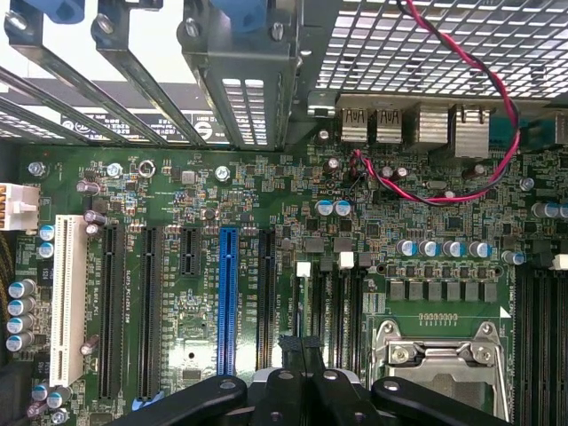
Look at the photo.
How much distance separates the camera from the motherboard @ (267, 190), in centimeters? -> 19.5 centimeters
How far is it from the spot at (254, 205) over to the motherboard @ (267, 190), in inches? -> 0.4 inches
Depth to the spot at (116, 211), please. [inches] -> 7.5 inches
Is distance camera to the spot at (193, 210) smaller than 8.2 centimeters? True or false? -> False
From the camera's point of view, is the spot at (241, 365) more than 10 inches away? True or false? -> False
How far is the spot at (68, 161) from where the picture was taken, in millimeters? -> 191 millimeters
